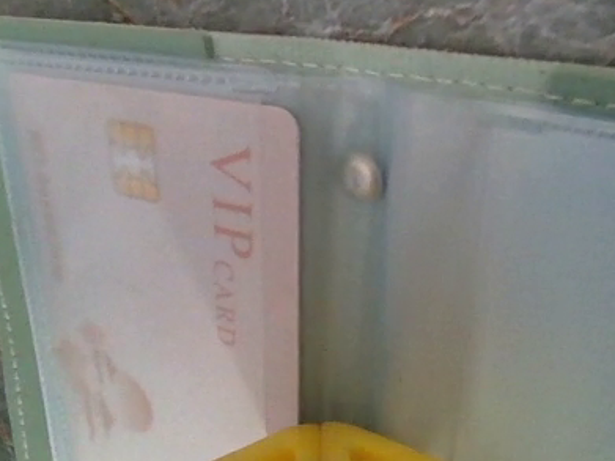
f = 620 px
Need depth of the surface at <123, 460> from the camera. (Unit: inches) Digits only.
5.0
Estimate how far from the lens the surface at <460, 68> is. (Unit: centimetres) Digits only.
6.9
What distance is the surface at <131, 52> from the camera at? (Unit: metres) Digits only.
0.092
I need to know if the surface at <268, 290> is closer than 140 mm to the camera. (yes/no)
yes
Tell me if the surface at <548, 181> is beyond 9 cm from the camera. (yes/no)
no
